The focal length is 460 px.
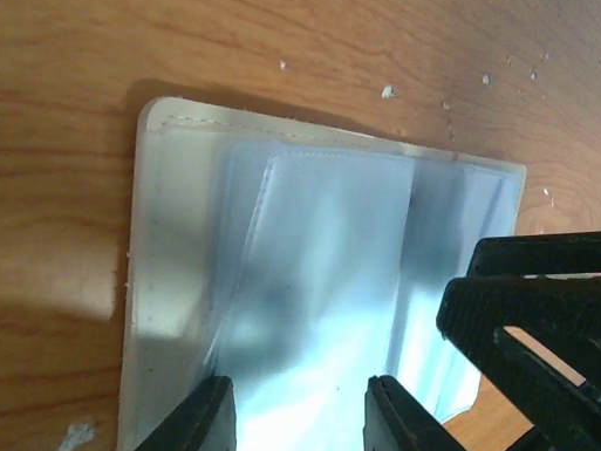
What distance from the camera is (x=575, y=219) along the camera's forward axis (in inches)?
10.57

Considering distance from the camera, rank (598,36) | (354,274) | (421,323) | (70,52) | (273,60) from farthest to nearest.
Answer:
(598,36) > (421,323) > (354,274) > (273,60) > (70,52)

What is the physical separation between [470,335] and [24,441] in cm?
9.4

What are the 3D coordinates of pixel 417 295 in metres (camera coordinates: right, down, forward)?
(0.037, 0.022, 0.147)

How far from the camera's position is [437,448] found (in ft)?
0.209

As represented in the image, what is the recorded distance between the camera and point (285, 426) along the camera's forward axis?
0.376 ft

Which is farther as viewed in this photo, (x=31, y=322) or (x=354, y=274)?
(x=354, y=274)

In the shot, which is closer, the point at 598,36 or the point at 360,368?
the point at 360,368

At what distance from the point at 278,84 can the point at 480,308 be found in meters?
0.068

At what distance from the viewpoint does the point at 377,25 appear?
11.7 centimetres

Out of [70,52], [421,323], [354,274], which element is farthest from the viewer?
[421,323]

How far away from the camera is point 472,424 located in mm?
220

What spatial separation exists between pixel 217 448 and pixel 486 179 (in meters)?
0.133

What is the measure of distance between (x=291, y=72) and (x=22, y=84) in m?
0.053

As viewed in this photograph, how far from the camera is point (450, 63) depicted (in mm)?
143

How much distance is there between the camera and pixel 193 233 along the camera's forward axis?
0.087 m

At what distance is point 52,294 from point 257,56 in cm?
5.9

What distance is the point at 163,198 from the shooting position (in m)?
0.082

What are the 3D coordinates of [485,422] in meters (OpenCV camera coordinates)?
(0.095, 0.101, 0.232)

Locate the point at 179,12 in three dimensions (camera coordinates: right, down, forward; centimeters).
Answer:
(-2.1, -3.7, 8.0)

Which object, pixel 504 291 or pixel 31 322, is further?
pixel 504 291

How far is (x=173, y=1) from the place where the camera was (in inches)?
3.11
